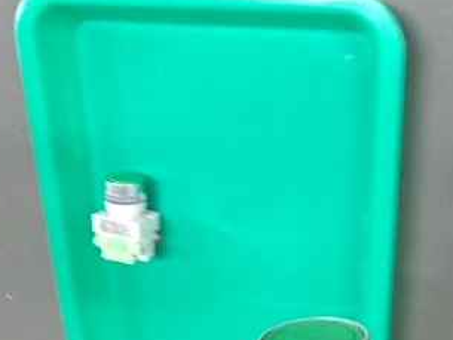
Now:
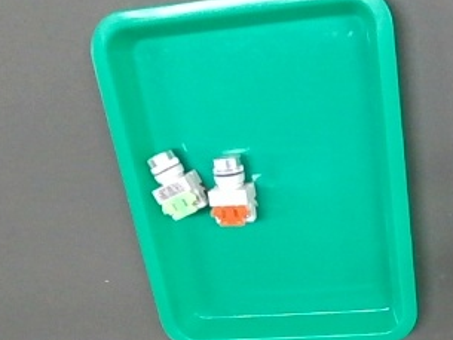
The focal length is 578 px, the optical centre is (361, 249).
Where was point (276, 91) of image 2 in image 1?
[240, 114]
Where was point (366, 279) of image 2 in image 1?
out of view
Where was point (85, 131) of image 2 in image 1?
[14, 123]
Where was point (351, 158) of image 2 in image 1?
[321, 213]
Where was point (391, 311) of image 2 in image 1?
out of view
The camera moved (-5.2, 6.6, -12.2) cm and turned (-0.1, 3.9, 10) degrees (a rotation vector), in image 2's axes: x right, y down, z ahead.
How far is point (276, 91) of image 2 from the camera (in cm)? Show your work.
Match in image 1: (240, 114)
Lens distortion: small
Corrected for the turn = (240, 114) rotated by (0.1, -3.9, -10) degrees = (176, 137)
Shift in x = 176 - 276 = -100 px
Pixels from centre = 176 - 361 = -185 px
Depth = (focal length * move right - pixels from centre * move ahead) / shift = (578 * (-5.2) - (-185) * (-12.2)) / (-100) = (-3005.6 - 2257) / (-100) = -5262.6 / (-100) = 52.6 cm
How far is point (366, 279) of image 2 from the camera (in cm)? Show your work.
Match in image 1: out of view, so can't triangulate
Estimated depth ≈ 57.8 cm
